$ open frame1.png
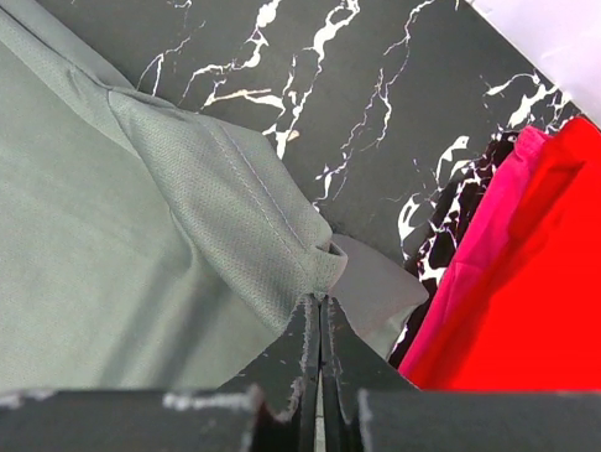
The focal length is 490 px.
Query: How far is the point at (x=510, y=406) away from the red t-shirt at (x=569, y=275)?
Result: Approximately 0.242 m.
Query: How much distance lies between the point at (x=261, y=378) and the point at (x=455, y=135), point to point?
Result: Approximately 0.253 m.
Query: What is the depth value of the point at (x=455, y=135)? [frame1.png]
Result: Approximately 0.300 m.
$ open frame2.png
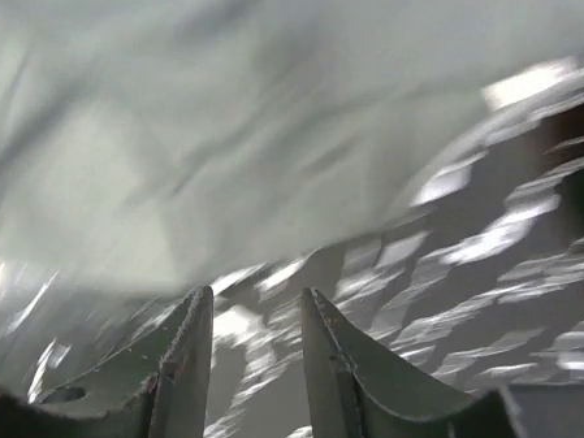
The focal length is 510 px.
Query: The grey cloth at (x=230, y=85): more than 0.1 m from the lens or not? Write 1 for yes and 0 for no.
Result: 1
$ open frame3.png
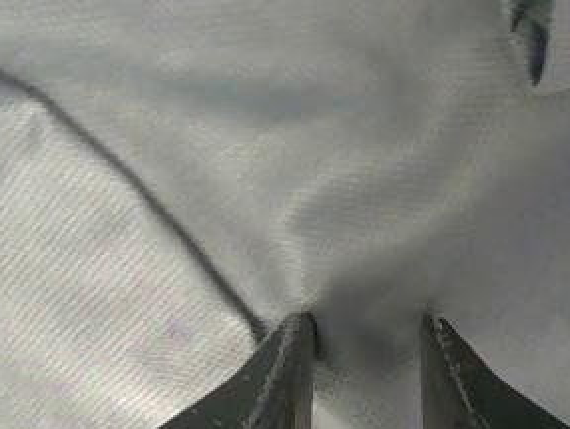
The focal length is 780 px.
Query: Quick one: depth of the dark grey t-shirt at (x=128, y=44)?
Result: Approximately 0.139 m.
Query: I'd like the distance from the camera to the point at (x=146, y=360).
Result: Approximately 0.169 m.
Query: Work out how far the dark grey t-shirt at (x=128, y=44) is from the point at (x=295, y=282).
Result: Approximately 0.054 m.
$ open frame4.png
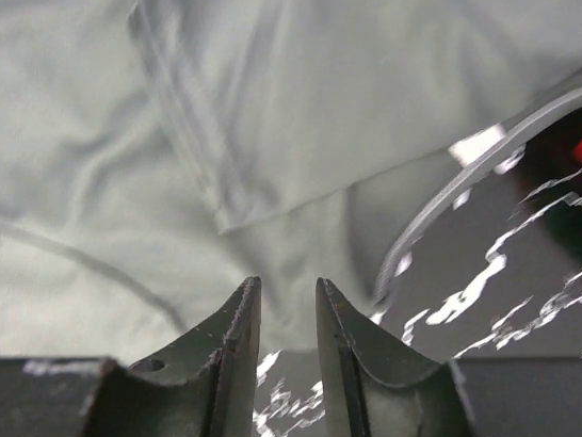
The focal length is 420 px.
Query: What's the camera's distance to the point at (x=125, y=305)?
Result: Approximately 0.232 m.
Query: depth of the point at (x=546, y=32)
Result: Approximately 0.198 m.
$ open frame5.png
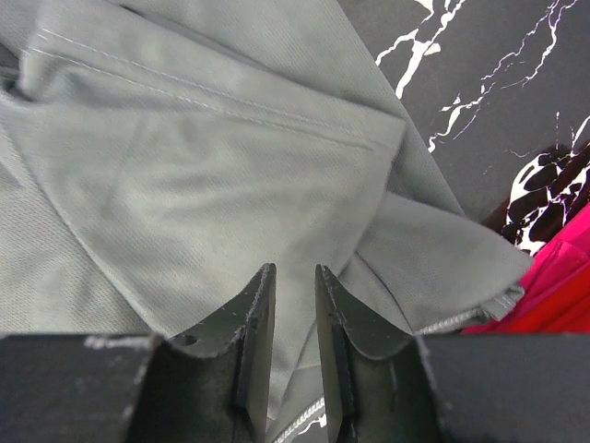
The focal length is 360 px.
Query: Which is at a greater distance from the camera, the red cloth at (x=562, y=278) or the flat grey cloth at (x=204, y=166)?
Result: The red cloth.
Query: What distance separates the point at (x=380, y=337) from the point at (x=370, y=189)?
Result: Approximately 0.094 m.
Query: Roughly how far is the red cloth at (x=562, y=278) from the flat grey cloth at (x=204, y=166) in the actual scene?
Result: Approximately 0.194 m.
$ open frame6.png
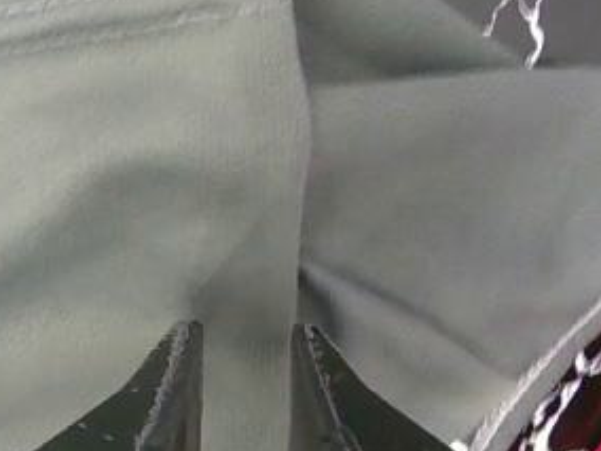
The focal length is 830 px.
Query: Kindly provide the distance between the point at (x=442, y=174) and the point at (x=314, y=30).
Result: Approximately 0.037 m.
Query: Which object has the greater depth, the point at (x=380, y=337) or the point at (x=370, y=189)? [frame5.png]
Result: The point at (x=370, y=189).
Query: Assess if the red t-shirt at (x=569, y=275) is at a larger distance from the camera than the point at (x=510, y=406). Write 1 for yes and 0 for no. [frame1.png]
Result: 1
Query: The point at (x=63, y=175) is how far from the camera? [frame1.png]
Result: Approximately 0.243 m.
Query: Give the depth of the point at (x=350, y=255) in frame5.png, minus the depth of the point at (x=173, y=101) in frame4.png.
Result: -0.031 m.
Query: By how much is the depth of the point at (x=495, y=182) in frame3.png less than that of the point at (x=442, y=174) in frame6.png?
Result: 0.022 m.
